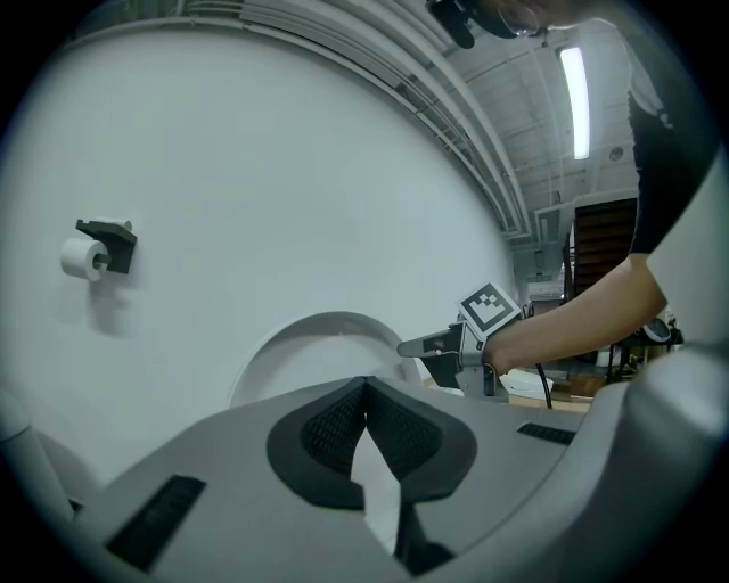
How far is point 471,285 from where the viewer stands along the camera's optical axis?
4.199ft

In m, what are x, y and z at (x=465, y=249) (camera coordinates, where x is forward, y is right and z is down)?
(1.258, 0.843, -0.345)

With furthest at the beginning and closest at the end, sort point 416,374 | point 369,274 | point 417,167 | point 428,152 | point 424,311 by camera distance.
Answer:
point 428,152, point 417,167, point 424,311, point 369,274, point 416,374

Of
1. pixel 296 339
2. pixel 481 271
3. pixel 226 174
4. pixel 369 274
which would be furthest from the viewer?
pixel 481 271

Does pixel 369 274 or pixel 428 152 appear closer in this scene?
pixel 369 274

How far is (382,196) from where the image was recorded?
0.729 meters

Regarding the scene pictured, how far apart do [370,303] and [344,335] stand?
37.0cm

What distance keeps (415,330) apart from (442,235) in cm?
66.2

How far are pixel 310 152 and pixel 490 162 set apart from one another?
1777 millimetres

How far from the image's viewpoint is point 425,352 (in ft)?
0.822

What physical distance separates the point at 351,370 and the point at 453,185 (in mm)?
1702

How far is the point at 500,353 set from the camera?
0.187 m

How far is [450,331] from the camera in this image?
0.758ft

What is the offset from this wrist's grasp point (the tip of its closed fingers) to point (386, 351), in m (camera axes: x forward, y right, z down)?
(0.218, 0.042, 0.063)

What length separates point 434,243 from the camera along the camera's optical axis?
96.4 cm

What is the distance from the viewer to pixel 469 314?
213 millimetres

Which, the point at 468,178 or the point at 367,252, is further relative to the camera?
the point at 468,178

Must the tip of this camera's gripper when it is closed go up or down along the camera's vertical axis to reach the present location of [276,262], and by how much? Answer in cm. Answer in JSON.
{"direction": "up", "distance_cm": 13.9}

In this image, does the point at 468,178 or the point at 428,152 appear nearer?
the point at 428,152

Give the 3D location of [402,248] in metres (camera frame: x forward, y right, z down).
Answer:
(0.781, 0.192, -0.204)

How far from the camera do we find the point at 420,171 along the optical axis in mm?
968

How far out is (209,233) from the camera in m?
0.352

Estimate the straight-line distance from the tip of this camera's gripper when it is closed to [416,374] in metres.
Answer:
0.264

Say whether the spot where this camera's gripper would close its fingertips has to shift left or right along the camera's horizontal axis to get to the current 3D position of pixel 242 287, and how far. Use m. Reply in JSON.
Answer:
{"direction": "left", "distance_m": 0.323}

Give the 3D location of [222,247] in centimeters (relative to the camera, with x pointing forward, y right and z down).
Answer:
(37.5, -36.4, -11.8)

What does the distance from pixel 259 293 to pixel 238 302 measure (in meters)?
0.059

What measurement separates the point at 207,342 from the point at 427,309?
0.909m
